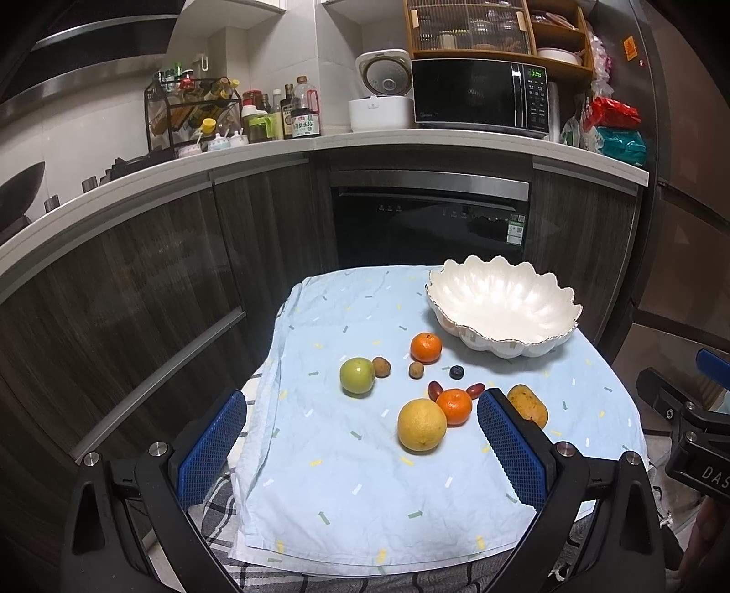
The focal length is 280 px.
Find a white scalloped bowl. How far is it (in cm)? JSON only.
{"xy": [504, 306], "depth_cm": 50.0}
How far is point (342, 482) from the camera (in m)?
0.25
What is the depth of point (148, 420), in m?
0.45
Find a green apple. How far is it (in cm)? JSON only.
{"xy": [357, 375], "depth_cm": 34.1}
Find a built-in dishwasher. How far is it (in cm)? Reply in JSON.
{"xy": [429, 224], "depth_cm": 75.1}
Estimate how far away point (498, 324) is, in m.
0.45
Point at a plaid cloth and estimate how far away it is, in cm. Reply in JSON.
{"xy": [219, 507], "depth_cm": 21.6}
